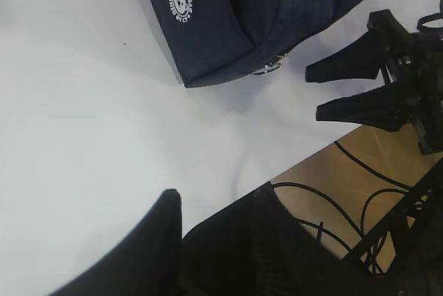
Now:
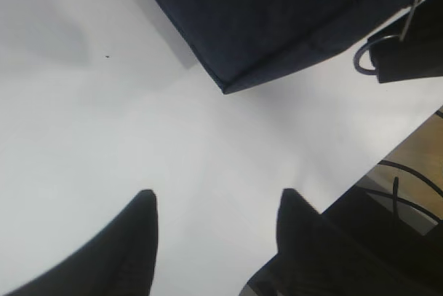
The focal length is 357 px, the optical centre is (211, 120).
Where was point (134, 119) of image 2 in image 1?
[128, 83]
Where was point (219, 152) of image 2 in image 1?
[184, 121]
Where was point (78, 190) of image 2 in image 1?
[76, 123]
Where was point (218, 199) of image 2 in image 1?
[177, 156]
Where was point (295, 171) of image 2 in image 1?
[236, 150]
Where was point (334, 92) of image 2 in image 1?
[270, 100]
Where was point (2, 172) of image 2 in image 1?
[24, 95]
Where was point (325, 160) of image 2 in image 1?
[258, 147]
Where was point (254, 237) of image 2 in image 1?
[198, 192]
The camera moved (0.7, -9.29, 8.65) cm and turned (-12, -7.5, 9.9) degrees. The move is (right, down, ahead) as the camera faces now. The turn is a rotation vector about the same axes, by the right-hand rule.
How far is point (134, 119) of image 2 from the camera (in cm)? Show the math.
Match in image 1: (128, 83)
Lens distortion: small
With the camera's turn undone = (128, 83) rotated by (12, 7.5, -9.9) degrees = (162, 18)
Shift in y = 18 − 119 = -101 px
Pixels from centre = 18 − 120 = -102 px
Depth = (focal length × move down − pixels from centre × move ahead) ÷ shift = (357 × (-9.29) − (-102) × 8.65) ÷ (-101) = (-3316.53 − (-882.3)) ÷ (-101) = -2434.23 ÷ (-101) = 24.1 cm
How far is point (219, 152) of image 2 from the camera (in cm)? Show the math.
Match in image 1: (184, 121)
Lens distortion: small
With the camera's turn undone = (184, 121) rotated by (12, 7.5, -9.9) degrees = (225, 46)
Shift in y = 46 − 152 = -106 px
Pixels from centre = 46 − 120 = -74 px
Depth = (focal length × move down − pixels from centre × move ahead) ÷ shift = (357 × (-9.29) − (-74) × 8.65) ÷ (-106) = (-3316.53 − (-640.1)) ÷ (-106) = -2676.43 ÷ (-106) = 25.2 cm
